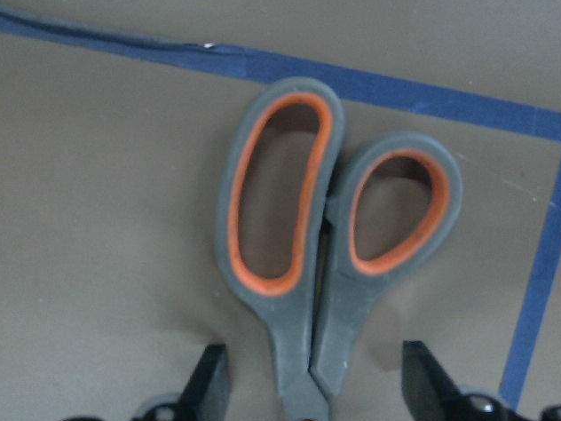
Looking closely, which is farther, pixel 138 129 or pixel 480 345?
pixel 480 345

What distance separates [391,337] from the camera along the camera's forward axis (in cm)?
15.1

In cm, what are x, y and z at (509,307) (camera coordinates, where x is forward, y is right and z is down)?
(15.3, 8.6, 3.6)

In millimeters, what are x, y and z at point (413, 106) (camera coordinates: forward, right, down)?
(139, 45, -35)

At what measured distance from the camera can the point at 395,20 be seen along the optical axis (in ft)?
0.438

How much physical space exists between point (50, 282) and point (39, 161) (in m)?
0.040

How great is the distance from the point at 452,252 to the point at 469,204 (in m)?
0.018

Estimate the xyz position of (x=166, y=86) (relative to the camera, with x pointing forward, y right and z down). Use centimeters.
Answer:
(13.0, -3.6, -3.9)

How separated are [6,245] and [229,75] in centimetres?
9.0

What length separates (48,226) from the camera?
133 millimetres

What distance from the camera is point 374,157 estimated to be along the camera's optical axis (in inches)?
5.28

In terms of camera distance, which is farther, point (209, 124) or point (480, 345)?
point (480, 345)

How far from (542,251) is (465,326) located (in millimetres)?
40

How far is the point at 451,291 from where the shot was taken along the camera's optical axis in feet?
0.492

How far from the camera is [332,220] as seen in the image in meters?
0.136

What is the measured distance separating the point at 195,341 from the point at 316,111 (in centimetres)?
8.8

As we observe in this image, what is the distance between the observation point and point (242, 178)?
13.5 cm

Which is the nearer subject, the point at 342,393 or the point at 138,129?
the point at 138,129

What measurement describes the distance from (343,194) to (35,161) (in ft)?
0.323

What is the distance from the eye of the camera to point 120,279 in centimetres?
13.8

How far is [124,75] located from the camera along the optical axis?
128mm
